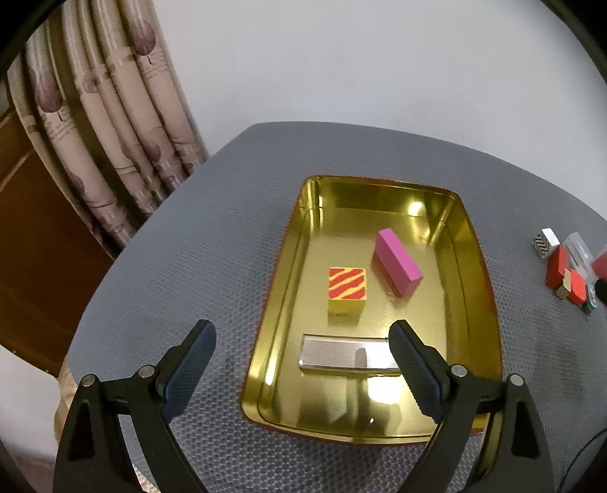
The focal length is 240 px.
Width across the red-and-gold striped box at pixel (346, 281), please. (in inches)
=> Approximately 1.0 inches.
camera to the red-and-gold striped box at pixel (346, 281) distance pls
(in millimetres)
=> Approximately 158 millimetres.
